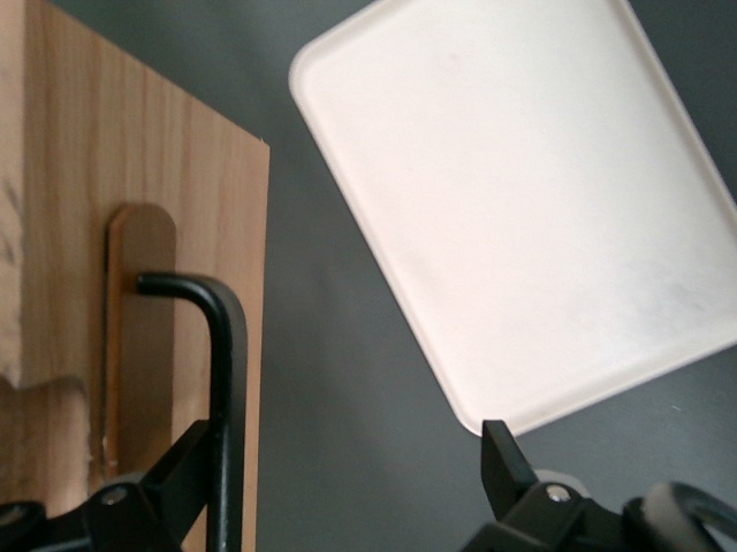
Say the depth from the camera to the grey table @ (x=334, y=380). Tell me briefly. I'd estimate 415 mm.
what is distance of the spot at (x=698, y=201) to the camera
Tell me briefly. The camera is 355 mm from the spot at (x=698, y=201).
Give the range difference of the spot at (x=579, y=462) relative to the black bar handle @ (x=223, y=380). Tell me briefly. The spot at (x=579, y=462) sits 250 mm further back.
